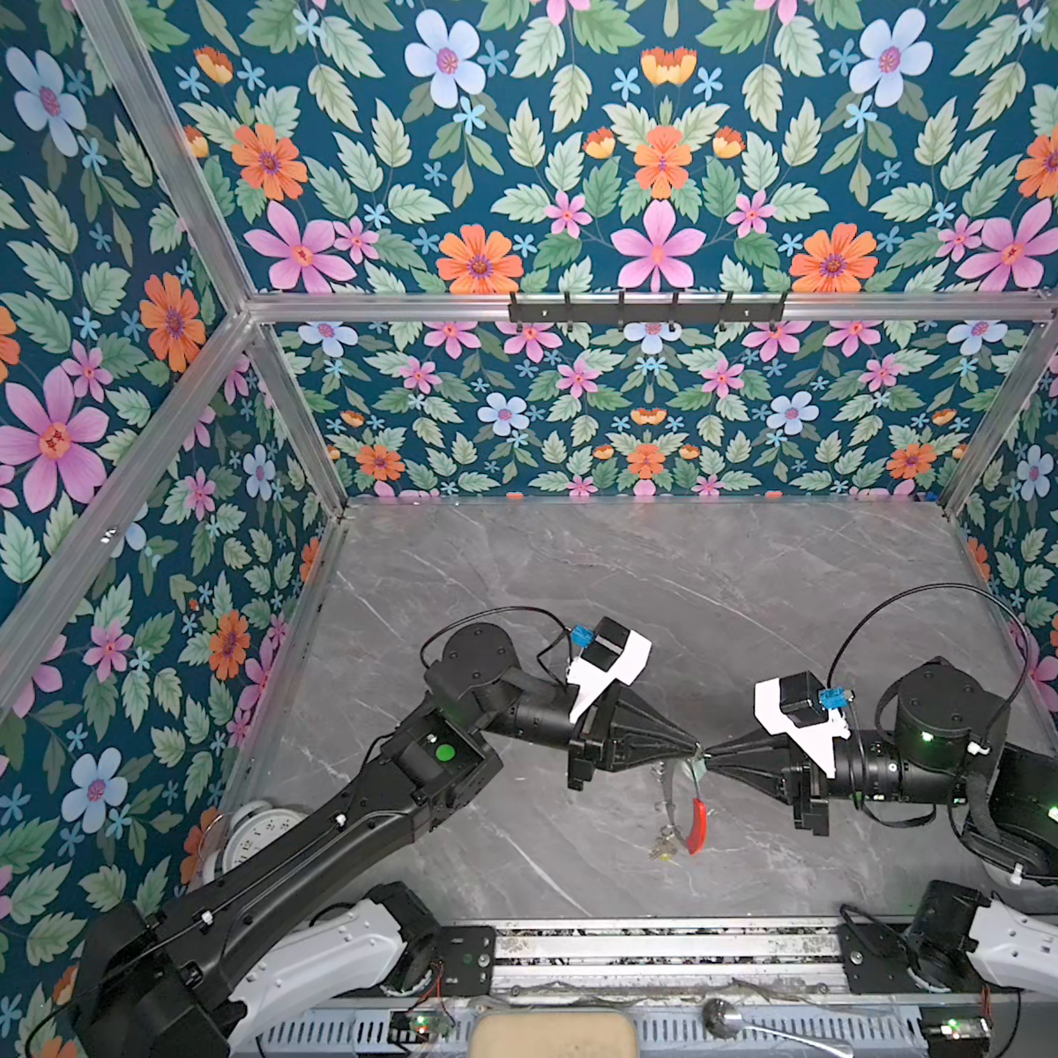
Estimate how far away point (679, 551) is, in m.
1.157
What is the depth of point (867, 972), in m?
0.746
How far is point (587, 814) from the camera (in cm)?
86.7
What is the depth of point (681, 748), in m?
0.555
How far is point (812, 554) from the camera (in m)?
1.154
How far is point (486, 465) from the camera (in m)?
1.207
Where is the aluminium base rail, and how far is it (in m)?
(808, 958), 0.765 m
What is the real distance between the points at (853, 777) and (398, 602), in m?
0.805
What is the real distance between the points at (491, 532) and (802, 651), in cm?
58.7
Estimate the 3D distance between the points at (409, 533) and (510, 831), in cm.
57.0
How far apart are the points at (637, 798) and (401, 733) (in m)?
0.434
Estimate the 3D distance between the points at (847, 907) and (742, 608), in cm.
45.6
